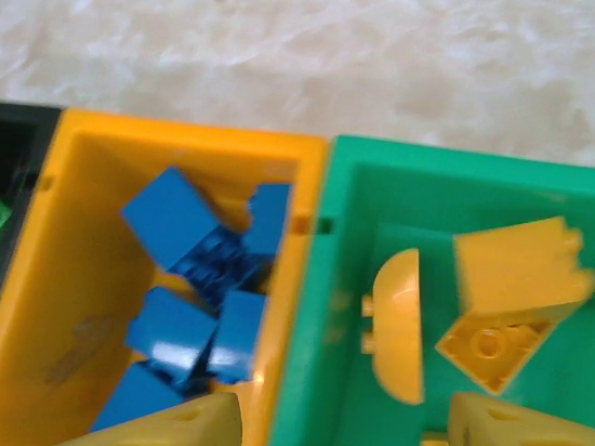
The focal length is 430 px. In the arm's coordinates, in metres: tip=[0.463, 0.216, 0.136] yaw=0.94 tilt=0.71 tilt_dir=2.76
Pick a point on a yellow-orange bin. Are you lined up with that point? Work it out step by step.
Yellow-orange bin: pixel (77, 206)
Where the gripper would land if it went straight down: (393, 381)
Error right in the image ~ -0.130 m
Error up in the image ~ 0.076 m
Image right, in the arm's axes = (cos(yaw), sin(yaw)) = (cos(0.94), sin(0.94)) = (0.590, 0.808)
Image up, in the arm's axes = (-sin(yaw), cos(yaw)) = (-0.808, 0.590)
Move = error right * image right + error up * image up = -0.130 * (0.590, 0.808) + 0.076 * (-0.808, 0.590) = (-0.138, -0.060) m
New position = tip + move = (0.463, 0.216) + (-0.138, -0.060) = (0.325, 0.156) m
Length of the move = sqrt((-0.138)**2 + (-0.060)**2) = 0.150 m
Lined up (within 0.02 m)? 0.150 >= 0.02, so no
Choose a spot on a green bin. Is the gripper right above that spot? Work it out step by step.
Green bin: pixel (320, 346)
Where the gripper would land if it went straight down: (393, 381)
Error right in the image ~ -0.018 m
Error up in the image ~ 0.016 m
Image right, in the arm's axes = (cos(yaw), sin(yaw)) = (cos(0.94), sin(0.94)) = (0.590, 0.808)
Image up, in the arm's axes = (-sin(yaw), cos(yaw)) = (-0.808, 0.590)
Move = error right * image right + error up * image up = -0.018 * (0.590, 0.808) + 0.016 * (-0.808, 0.590) = (-0.024, -0.005) m
New position = tip + move = (0.463, 0.216) + (-0.024, -0.005) = (0.439, 0.211) m
Length of the move = sqrt((-0.024)**2 + (-0.005)**2) = 0.025 m
Lined up (within 0.02 m)? 0.025 >= 0.02, so no
